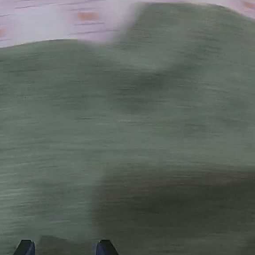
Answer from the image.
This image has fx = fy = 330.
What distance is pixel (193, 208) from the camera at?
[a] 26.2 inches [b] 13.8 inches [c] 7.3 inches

[c] 7.3 inches

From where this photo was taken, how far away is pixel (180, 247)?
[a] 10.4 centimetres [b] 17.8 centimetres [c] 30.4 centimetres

[b] 17.8 centimetres

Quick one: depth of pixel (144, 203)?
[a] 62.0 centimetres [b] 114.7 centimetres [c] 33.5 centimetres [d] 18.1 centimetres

[d] 18.1 centimetres

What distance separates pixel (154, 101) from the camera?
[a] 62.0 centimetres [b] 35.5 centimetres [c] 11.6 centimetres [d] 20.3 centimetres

[d] 20.3 centimetres

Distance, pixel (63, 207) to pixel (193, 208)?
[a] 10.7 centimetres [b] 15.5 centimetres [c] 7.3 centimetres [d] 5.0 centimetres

[c] 7.3 centimetres

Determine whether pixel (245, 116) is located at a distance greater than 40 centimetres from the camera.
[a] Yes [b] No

[b] No

